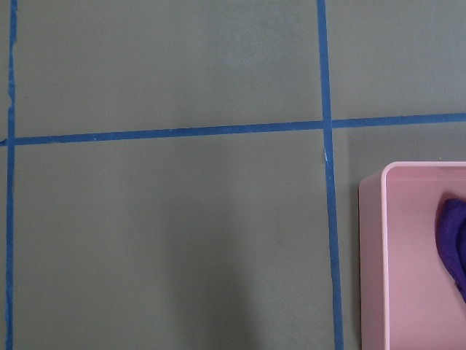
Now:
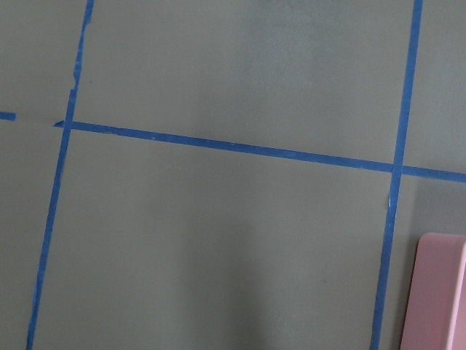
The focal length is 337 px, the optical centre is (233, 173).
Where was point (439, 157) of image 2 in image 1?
[363, 106]
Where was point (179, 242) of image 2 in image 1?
[137, 233]
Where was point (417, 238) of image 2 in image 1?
[357, 184]
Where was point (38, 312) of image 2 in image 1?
[14, 328]
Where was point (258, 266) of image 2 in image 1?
[215, 241]
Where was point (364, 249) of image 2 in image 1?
[311, 205]
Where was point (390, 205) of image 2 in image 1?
[327, 159]
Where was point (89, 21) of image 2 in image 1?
[15, 40]
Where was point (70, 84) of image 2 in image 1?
[7, 103]
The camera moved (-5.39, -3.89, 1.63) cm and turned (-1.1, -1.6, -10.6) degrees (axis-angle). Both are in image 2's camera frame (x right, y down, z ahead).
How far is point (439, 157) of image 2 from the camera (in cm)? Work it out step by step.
Match in image 1: (363, 106)
Lens distortion: small
Without the rotation = (363, 106) rotated by (1.1, 1.6, 10.6) degrees = (385, 125)
Parallax in x = 385 - 439 = -54 px
Pixels from centre = 385 - 233 = 152 px
Depth = (focal length * move right - pixels from centre * move ahead) / parallax = (337 * (-5.39) - 152 * 1.63) / (-54) = (-1816.43 - 247.76) / (-54) = -2064.19 / (-54) = 38.2 cm
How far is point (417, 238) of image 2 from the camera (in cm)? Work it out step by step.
Match in image 1: (357, 184)
Lens distortion: small
Without the rotation = (357, 184) rotated by (1.1, 1.6, 10.6) degrees = (364, 201)
Parallax in x = 364 - 417 = -53 px
Pixels from centre = 364 - 233 = 131 px
Depth = (focal length * move right - pixels from centre * move ahead) / parallax = (337 * (-5.39) - 131 * 1.63) / (-53) = (-1816.43 - 213.53) / (-53) = -2029.96 / (-53) = 38.3 cm
